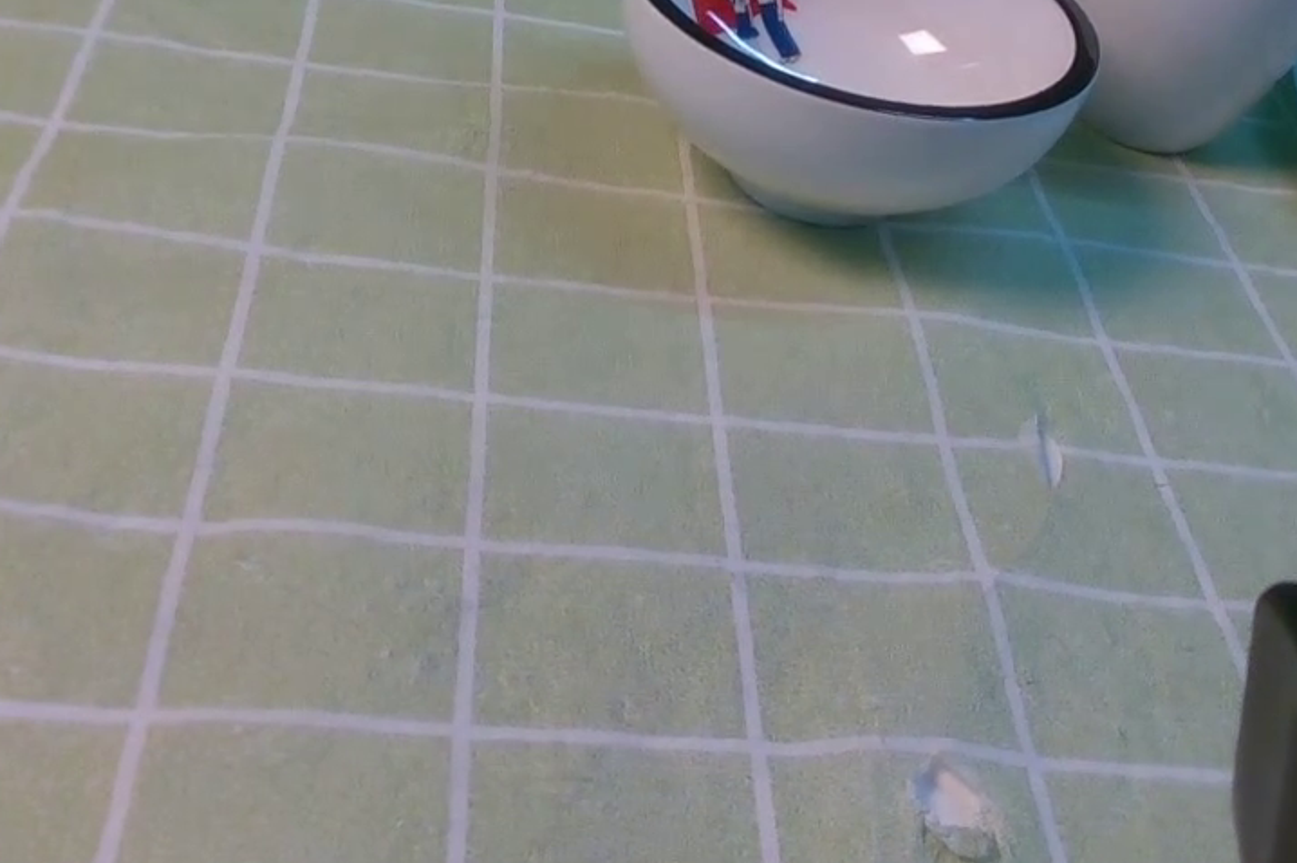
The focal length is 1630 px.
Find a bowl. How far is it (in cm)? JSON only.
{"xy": [862, 49], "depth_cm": 42.5}
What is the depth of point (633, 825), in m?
0.246
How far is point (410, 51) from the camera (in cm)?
41.4
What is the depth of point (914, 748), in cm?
26.8
